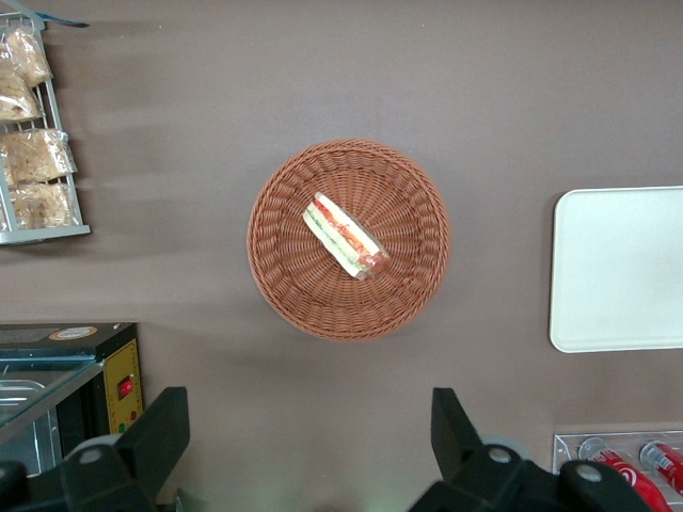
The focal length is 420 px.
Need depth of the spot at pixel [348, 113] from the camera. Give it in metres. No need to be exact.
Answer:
About 0.60 metres.
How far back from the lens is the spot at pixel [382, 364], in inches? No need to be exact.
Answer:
About 26 inches.
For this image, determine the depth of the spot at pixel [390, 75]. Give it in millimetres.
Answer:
About 589 millimetres.
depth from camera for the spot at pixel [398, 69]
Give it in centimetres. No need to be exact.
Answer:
About 59 centimetres.
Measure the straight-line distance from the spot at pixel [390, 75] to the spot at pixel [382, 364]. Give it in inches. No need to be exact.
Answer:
About 17 inches.
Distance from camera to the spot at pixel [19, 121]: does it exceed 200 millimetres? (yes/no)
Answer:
Yes.
